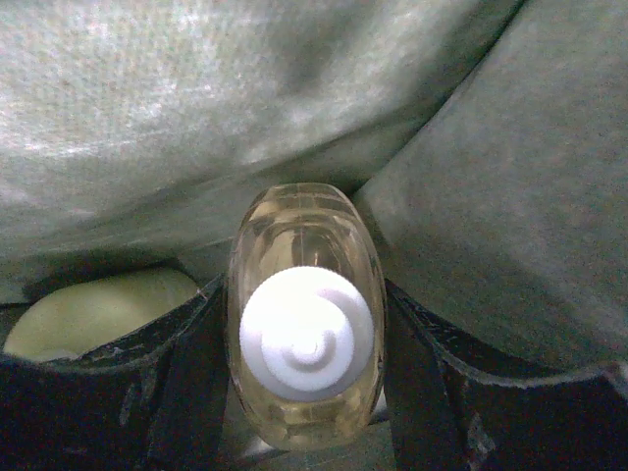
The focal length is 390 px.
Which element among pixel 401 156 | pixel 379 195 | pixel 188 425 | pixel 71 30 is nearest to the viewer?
pixel 71 30

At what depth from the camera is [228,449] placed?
0.295 meters

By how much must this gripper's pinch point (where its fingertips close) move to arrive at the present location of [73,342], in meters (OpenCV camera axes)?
(-0.104, 0.026, 0.014)

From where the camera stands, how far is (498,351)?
84mm

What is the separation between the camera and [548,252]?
6.2 centimetres

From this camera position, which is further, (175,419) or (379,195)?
(379,195)

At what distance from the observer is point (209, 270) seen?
28.9 centimetres

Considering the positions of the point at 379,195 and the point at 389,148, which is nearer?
the point at 389,148

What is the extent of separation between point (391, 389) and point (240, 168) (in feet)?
0.274

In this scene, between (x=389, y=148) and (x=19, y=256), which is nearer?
(x=389, y=148)

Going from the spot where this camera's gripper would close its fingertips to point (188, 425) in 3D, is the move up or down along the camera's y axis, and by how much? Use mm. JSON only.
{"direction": "down", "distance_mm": 24}

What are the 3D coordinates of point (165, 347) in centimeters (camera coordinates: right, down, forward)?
(-3.2, 2.4, 8.2)

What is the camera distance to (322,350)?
93 mm

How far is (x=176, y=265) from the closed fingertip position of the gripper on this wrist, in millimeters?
168

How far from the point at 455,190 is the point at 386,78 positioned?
3.0 cm

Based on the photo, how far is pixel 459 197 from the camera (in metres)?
0.080

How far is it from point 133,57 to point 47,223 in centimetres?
6.2

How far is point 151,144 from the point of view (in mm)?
62

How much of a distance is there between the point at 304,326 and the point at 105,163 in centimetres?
5.5

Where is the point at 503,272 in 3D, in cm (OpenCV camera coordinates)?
(3.8, 0.7, 7.7)

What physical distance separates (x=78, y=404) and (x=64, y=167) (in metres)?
0.038

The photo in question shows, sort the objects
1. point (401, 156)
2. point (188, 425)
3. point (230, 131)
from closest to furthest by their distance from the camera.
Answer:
1. point (230, 131)
2. point (188, 425)
3. point (401, 156)

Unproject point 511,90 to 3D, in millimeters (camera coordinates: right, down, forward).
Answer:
(30, -22, 57)

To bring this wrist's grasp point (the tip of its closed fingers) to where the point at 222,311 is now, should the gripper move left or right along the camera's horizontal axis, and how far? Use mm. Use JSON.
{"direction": "left", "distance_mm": 29}

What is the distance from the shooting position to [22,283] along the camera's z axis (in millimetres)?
194

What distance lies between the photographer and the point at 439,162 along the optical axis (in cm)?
8.5
